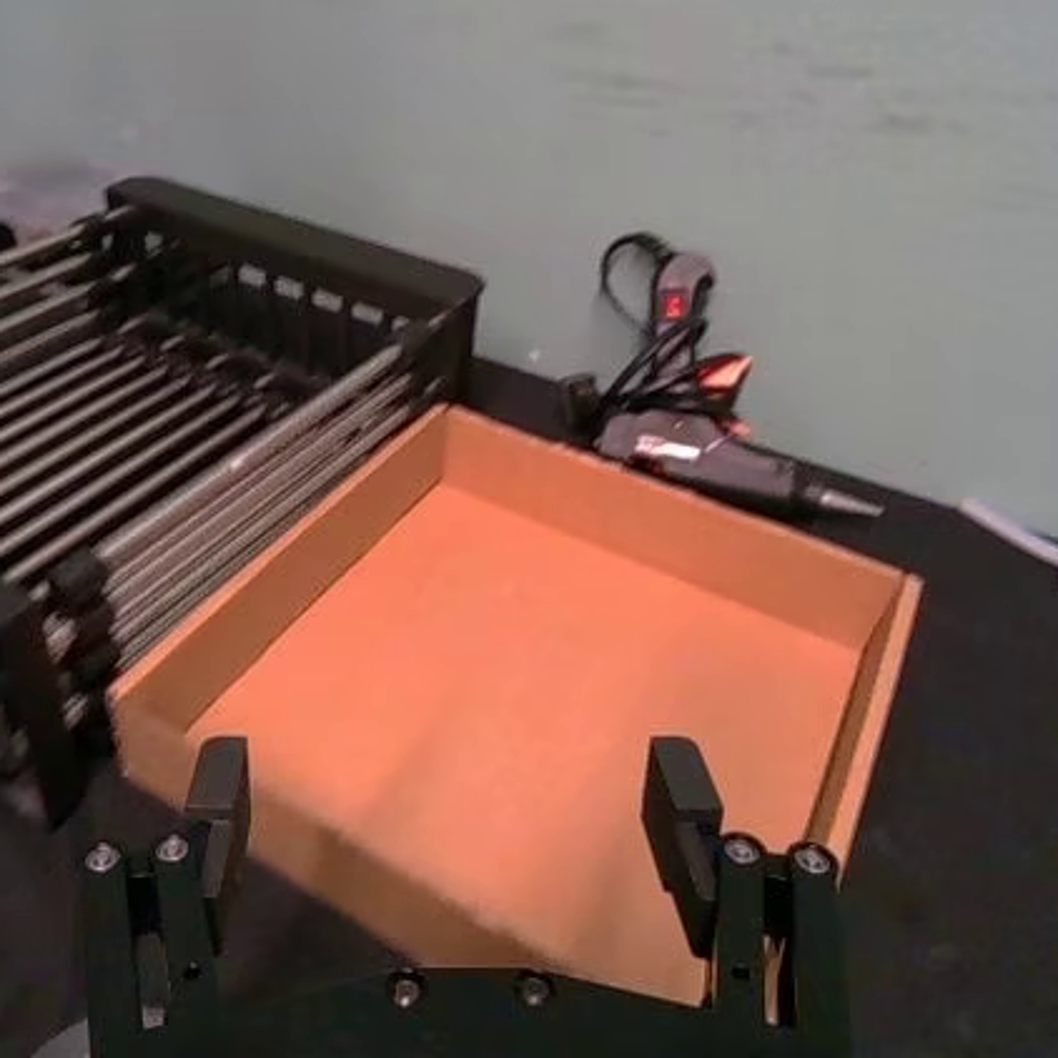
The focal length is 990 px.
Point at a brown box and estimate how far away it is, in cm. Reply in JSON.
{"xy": [450, 668], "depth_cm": 35.9}
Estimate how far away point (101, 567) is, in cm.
27.9
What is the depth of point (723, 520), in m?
0.38
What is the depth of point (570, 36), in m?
0.44
